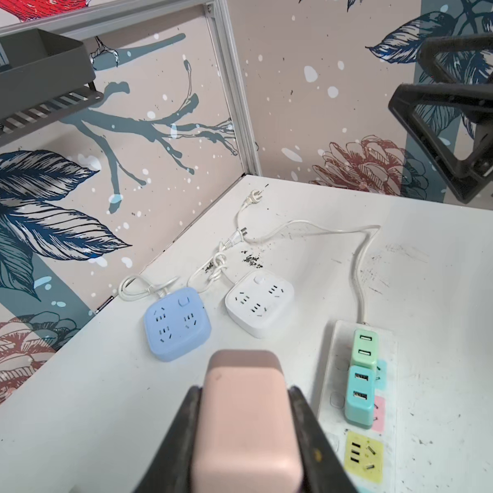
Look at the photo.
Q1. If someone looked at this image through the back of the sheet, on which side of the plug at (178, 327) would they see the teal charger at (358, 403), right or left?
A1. left

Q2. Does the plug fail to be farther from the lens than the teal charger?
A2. no

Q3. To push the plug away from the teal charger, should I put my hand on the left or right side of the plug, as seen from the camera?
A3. right

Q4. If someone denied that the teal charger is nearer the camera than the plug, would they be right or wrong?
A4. wrong

